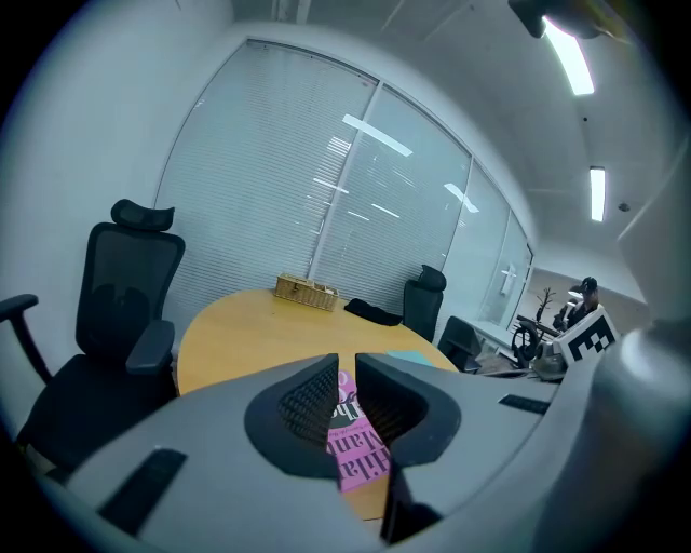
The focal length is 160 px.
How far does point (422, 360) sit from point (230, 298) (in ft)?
2.40

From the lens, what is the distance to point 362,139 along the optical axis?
33.00 inches

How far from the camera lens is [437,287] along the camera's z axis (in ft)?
3.83

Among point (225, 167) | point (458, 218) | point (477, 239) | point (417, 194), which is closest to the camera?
point (225, 167)

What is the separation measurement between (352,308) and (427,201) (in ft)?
3.13

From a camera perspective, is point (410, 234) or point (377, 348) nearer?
point (377, 348)

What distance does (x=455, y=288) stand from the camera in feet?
4.70

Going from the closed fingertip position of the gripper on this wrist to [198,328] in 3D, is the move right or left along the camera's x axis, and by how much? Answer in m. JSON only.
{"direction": "left", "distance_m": 0.391}

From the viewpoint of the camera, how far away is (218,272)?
30.87 inches

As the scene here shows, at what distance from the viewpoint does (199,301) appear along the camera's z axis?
2.549 ft

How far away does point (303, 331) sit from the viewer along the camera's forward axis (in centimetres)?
52.2

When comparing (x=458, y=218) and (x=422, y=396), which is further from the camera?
(x=458, y=218)

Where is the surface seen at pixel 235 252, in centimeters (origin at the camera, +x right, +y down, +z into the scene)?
(-60.4, -12.7, 79.3)

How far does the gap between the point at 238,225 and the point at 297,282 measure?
1.545ft

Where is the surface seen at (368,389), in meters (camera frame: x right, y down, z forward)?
(0.014, 0.072, 0.090)

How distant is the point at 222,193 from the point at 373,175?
0.88 m

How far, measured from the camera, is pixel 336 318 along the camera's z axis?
711 mm

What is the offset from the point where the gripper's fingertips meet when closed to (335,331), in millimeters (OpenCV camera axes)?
(-49, 157, 485)

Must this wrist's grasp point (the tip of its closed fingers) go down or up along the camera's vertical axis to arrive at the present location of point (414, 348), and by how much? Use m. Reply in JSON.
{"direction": "down", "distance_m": 0.267}

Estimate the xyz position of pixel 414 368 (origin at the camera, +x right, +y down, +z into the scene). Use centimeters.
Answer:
(3.8, 5.2, 7.9)

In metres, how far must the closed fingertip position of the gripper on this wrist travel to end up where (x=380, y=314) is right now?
0.80

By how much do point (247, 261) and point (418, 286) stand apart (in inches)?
43.62

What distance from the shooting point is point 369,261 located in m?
1.07

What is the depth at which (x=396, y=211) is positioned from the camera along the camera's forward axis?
103.5 cm

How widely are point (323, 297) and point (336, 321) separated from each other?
0.14 meters

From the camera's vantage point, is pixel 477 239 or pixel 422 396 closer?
pixel 422 396

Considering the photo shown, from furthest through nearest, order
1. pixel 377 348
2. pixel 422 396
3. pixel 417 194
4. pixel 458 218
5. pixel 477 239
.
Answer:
pixel 477 239, pixel 458 218, pixel 417 194, pixel 377 348, pixel 422 396
